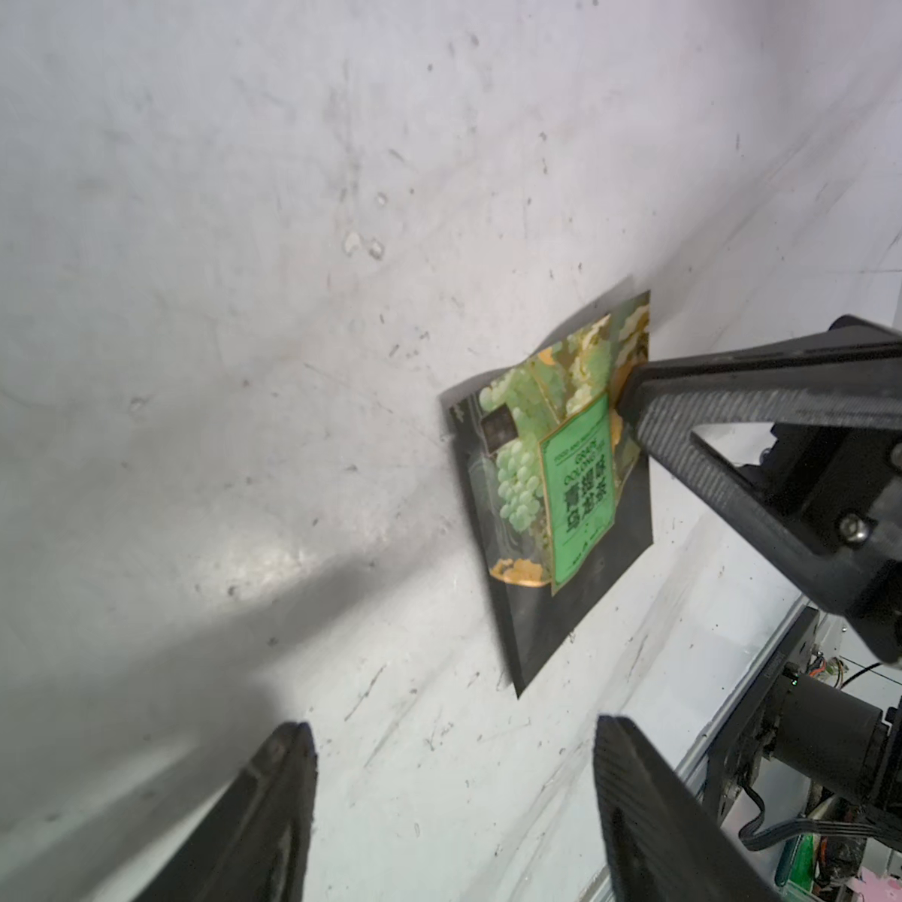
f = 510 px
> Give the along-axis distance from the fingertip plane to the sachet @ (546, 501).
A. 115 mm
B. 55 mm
B. 55 mm
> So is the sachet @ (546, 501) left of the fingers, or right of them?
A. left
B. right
B. right
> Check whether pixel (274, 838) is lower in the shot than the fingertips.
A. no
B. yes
B. yes
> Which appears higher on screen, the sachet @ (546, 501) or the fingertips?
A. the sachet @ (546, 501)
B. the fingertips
A. the sachet @ (546, 501)
